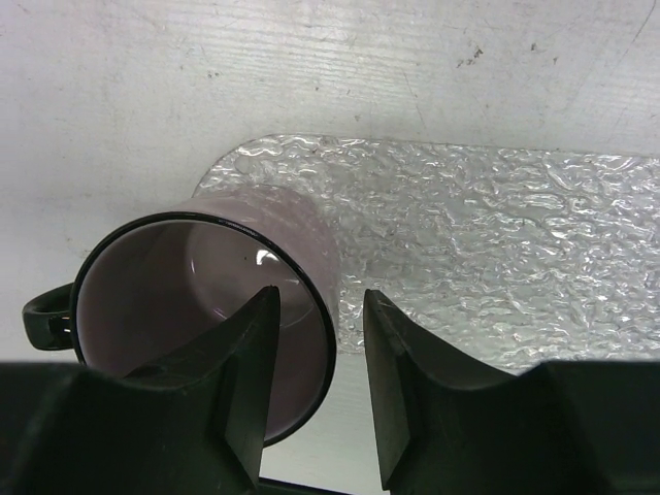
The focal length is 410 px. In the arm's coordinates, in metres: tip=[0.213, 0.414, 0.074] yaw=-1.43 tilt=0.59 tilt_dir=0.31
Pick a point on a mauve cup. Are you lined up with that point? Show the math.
Mauve cup: at (175, 270)
Spot straight below the gripper: (334, 252)
Gap right in the picture ≈ -0.073 m
Gap up in the picture ≈ -0.005 m
Picture right, in the arm's axes = (cos(yaw), sin(yaw)) = (cos(-1.43), sin(-1.43)) = (0.140, -0.990)
Picture up, in the arm's axes = (-sin(yaw), cos(yaw)) = (0.990, 0.140)
Move = gap right × picture right + gap up × picture up = -0.073 × (0.140, -0.990) + (-0.005) × (0.990, 0.140) = (-0.015, 0.072) m
New position = tip + move = (0.213, 0.414) + (-0.015, 0.072) = (0.198, 0.486) m
Distance to move = √((-0.015)² + 0.072²) = 0.074 m
Lined up (within 0.02 m)? 0.074 ≥ 0.02, so no
